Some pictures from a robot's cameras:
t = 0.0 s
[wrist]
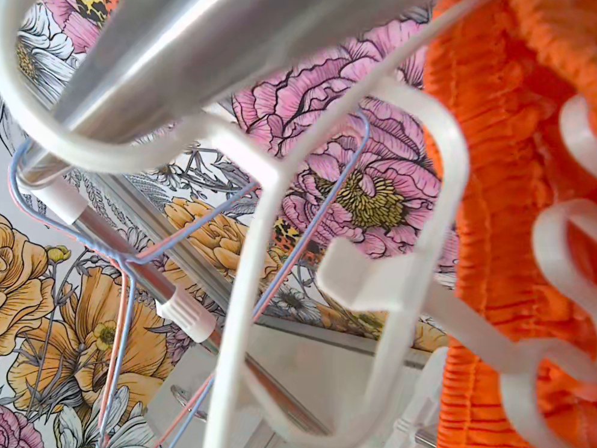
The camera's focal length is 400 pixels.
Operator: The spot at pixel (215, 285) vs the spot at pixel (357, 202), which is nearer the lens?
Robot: spot at pixel (357, 202)
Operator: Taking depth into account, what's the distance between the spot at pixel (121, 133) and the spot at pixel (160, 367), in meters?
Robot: 0.834
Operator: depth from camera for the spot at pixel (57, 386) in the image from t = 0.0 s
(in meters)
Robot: 0.659
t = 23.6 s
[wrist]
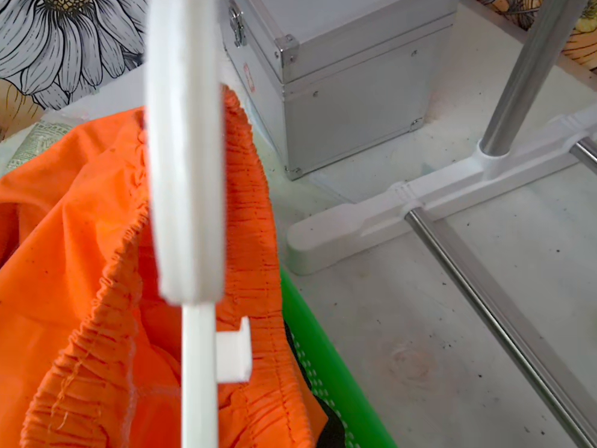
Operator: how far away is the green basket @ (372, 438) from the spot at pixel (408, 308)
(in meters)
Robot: 0.159
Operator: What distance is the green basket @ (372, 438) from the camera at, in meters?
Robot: 0.263
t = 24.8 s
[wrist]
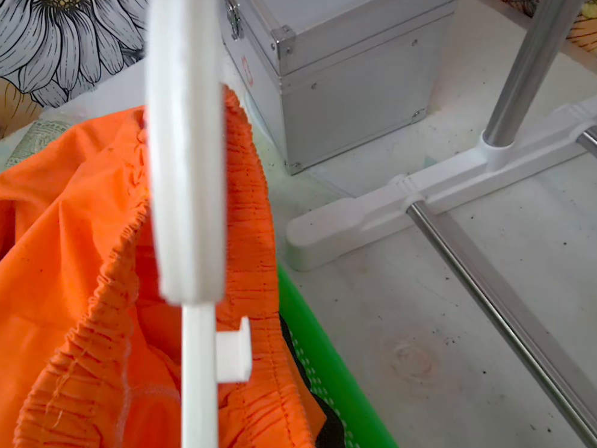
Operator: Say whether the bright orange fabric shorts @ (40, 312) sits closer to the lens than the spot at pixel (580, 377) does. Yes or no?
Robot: yes
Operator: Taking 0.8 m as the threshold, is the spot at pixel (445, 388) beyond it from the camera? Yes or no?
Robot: no
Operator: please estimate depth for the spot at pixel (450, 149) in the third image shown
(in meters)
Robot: 0.479
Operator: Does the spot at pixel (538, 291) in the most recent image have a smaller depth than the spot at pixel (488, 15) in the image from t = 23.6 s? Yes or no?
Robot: yes
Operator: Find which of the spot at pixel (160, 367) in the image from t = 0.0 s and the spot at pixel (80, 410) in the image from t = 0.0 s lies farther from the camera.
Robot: spot at pixel (160, 367) in the image from t = 0.0 s
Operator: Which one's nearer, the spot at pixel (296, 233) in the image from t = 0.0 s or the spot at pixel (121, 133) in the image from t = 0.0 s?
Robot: spot at pixel (121, 133) in the image from t = 0.0 s
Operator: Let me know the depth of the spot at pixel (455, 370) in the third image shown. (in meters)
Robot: 0.368
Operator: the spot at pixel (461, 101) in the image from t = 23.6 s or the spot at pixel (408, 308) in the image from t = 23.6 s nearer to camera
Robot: spot at pixel (408, 308) in the image from t = 23.6 s
